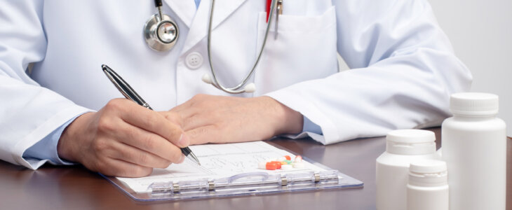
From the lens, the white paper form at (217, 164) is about 0.890 m away.
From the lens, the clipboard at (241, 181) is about 0.808 m away.
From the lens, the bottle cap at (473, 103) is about 0.670 m away.
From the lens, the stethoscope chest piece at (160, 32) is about 1.115 m away.
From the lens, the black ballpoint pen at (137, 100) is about 0.903 m away.
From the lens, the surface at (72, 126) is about 0.937 m away.
